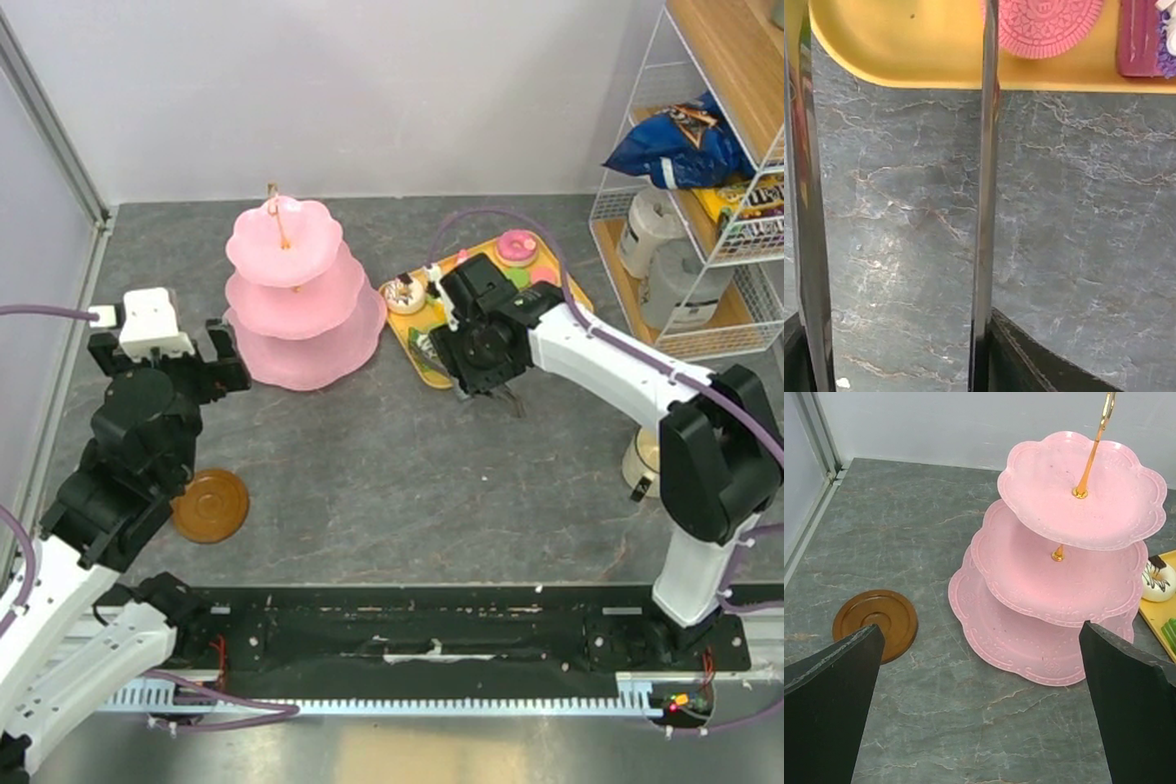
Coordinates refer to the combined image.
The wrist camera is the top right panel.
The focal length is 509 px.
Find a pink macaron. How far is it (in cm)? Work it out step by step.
Pixel: (1050, 8)
Edges: (999, 15), (1099, 15)
Span in the image = 1099 - 999 = 100 px
Real span: about 3.5 cm
Depth = focal length * real span / span in the image = 509 * 3.5 / 100 = 17.8 cm
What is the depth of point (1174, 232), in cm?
22.6
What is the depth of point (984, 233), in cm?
22.5
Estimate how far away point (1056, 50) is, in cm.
18.3
